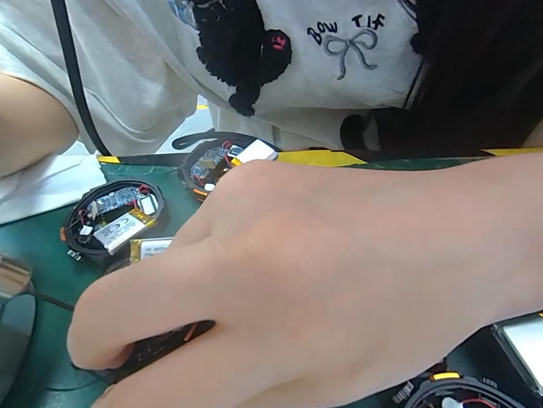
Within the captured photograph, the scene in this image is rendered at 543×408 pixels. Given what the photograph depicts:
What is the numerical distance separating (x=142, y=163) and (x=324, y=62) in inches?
5.17

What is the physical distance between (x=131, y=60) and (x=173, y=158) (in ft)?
0.336

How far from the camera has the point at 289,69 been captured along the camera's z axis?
0.584 feet

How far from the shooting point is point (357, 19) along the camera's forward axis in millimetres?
167

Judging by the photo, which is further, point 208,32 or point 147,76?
point 147,76

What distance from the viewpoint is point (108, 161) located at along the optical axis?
183mm

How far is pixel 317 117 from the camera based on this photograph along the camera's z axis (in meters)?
0.255

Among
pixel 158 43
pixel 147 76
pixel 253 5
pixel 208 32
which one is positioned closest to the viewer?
pixel 253 5

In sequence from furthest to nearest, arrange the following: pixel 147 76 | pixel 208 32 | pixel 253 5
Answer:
pixel 147 76
pixel 208 32
pixel 253 5

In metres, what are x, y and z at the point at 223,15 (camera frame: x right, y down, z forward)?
(-0.029, -0.112, 0.164)

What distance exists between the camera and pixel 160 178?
0.170 meters

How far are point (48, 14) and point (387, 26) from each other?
8.76 inches

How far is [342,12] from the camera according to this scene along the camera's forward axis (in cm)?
16.6

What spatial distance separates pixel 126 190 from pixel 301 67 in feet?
0.421

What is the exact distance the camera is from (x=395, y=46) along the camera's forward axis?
0.562 feet

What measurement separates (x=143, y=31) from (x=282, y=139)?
5.92 inches

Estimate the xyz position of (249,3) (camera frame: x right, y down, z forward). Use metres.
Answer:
(-0.012, -0.113, 0.155)

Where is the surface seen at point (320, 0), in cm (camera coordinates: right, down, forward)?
(2.9, -11.9, 16.2)

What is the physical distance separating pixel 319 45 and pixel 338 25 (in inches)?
0.75

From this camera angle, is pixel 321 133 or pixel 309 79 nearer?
pixel 309 79

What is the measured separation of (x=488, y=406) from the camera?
0.086m

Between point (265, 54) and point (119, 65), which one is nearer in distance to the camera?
point (265, 54)

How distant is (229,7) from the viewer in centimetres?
16.0
